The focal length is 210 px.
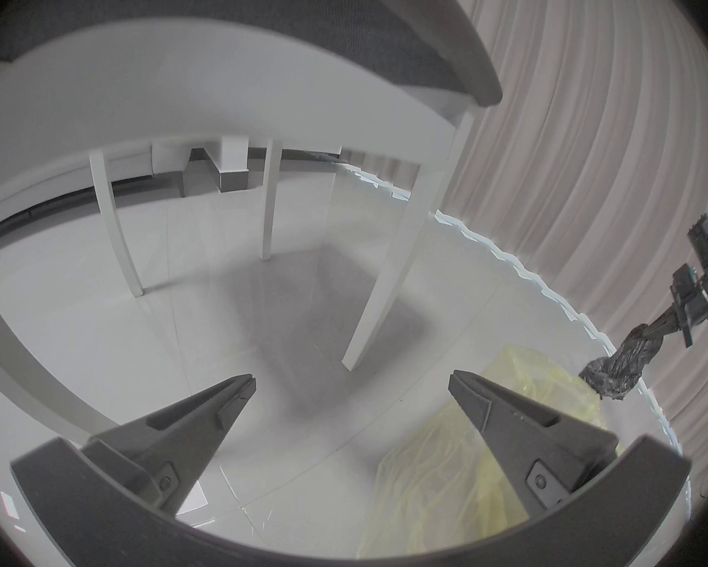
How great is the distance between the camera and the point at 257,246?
0.598 meters

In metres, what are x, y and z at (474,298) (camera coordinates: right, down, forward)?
(0.429, 0.057, 0.700)

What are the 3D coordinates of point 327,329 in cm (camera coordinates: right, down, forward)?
(-5.7, 9.8, 44.6)

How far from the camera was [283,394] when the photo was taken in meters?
0.320

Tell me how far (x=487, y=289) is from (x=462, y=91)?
81.5cm

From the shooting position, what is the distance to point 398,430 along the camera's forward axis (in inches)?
12.62

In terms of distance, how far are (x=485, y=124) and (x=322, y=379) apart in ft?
5.042

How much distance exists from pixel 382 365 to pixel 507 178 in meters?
1.277

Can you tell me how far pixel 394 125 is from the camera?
0.102 meters

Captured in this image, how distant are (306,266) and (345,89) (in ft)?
1.750

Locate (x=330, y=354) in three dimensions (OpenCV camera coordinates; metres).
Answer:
(-0.044, 0.138, 0.404)

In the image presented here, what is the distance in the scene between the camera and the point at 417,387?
0.393 metres

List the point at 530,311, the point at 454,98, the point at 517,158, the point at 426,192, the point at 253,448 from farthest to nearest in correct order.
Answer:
the point at 517,158, the point at 530,311, the point at 253,448, the point at 426,192, the point at 454,98

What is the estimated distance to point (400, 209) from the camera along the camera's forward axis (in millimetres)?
1237

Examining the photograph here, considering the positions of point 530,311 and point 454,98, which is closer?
point 454,98

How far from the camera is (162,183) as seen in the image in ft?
2.429

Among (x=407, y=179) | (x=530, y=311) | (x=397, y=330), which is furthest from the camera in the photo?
(x=407, y=179)

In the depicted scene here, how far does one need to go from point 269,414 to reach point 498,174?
4.828 feet

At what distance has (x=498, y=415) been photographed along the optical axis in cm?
5.7

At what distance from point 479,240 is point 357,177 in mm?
1048

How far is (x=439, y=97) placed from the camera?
0.135 metres

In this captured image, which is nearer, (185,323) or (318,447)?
(318,447)
